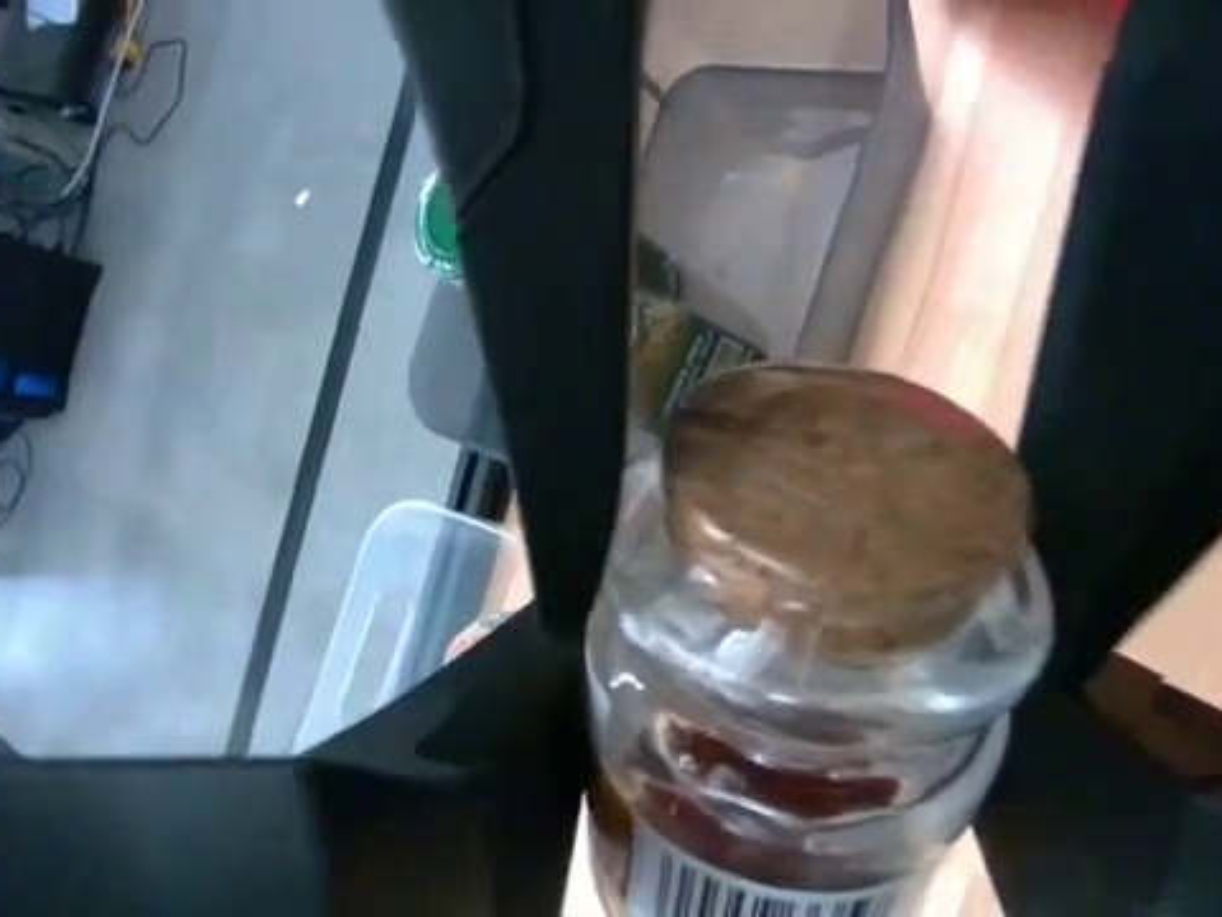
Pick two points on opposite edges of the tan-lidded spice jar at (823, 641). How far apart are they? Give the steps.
True size ≈ 3.9 cm
Opposite edges: (589, 641), (1047, 641)
Apparent size = 1047 - 589 = 458 px
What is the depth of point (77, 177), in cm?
240.3
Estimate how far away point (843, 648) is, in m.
0.06
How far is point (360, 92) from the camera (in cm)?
190.8
